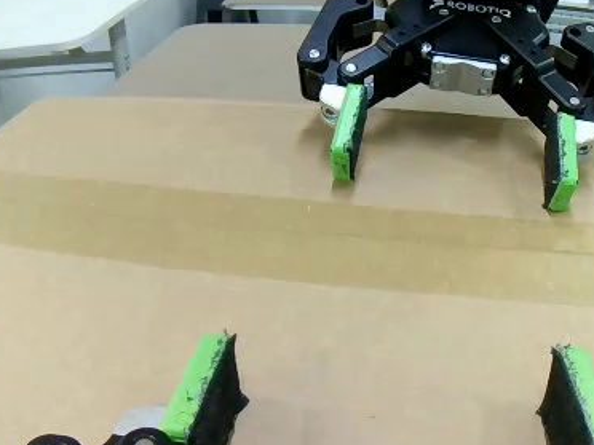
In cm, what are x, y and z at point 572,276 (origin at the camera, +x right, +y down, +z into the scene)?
(10.2, 2.0, 19.7)

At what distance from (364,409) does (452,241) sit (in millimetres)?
88

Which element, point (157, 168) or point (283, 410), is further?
point (157, 168)

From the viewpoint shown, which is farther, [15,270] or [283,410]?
[15,270]

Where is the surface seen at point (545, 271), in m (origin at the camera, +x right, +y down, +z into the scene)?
(0.092, 0.018, 0.200)

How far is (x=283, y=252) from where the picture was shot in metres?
0.22

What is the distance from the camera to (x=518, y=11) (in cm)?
26.4

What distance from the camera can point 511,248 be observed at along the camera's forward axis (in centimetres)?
21.3

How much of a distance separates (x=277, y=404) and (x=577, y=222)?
14.8 centimetres

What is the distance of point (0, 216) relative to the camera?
0.25 m

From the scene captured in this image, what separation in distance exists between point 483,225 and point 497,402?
89mm

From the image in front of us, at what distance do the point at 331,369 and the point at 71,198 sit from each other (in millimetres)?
159

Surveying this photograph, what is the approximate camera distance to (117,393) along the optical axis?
6.48 inches

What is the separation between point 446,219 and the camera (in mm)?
228

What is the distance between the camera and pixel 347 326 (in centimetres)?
18.5

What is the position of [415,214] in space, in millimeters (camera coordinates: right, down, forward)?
(49, -3, 232)

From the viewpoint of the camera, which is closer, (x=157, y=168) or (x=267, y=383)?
(x=267, y=383)

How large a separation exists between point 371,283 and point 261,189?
0.08 m

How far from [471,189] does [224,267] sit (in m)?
0.11

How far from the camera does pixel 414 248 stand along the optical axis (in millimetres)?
217

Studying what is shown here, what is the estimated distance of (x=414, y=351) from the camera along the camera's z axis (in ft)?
0.57
